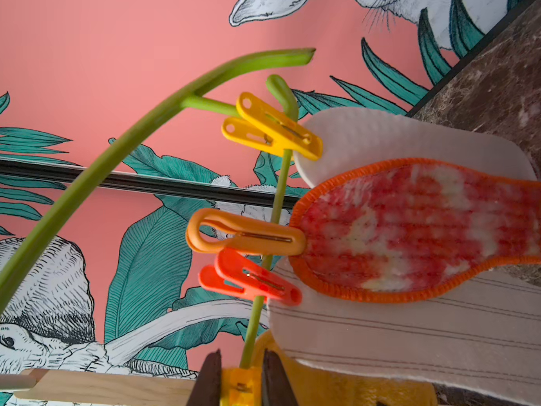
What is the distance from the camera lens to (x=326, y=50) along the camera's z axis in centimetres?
38.0

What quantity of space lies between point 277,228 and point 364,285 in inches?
2.22

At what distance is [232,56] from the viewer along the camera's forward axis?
0.387 meters

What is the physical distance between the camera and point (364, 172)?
15.6 cm

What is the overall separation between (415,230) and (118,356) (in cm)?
67.6

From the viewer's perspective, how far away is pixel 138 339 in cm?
58.7

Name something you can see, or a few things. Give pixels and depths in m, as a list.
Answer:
- red-orange mottled insole [426, 231]: 0.164 m
- yellow peg [242, 390]: 0.106 m

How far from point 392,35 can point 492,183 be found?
0.249 metres

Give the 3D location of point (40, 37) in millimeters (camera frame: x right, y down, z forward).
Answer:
(-344, -231, 361)

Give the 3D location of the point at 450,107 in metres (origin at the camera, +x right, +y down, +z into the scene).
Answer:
(0.221, -0.110, 0.364)

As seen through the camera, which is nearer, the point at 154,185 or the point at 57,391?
the point at 57,391

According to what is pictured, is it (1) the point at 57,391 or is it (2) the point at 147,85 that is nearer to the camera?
(1) the point at 57,391

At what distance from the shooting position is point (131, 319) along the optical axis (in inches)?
23.49

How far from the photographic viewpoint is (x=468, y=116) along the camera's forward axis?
337 mm

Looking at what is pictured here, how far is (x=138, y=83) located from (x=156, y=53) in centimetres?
7.6

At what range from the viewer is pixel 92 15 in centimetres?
33.6

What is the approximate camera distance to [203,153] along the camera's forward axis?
60.7 cm

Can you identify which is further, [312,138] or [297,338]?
[312,138]
